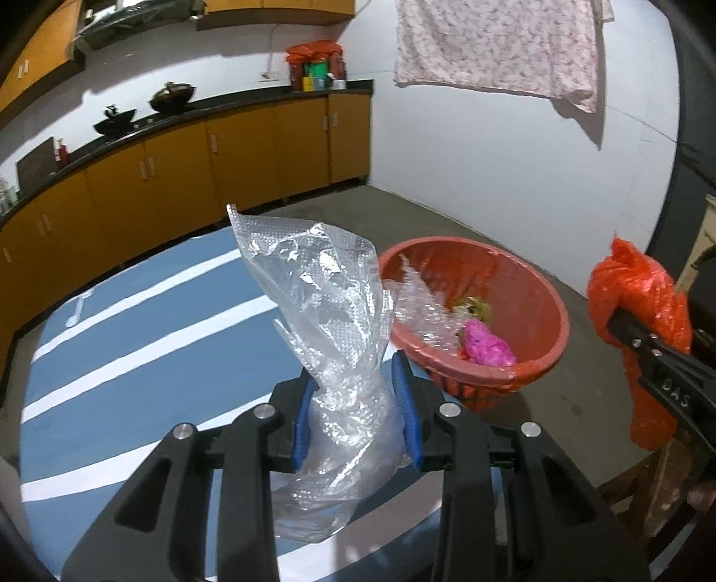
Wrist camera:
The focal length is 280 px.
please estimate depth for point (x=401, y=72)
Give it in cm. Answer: 130.8
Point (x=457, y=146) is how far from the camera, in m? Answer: 1.328
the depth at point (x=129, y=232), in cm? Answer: 114.4
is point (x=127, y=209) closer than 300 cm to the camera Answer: Yes.
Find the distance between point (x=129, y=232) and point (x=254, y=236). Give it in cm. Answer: 166.4
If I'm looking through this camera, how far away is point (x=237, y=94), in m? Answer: 1.498
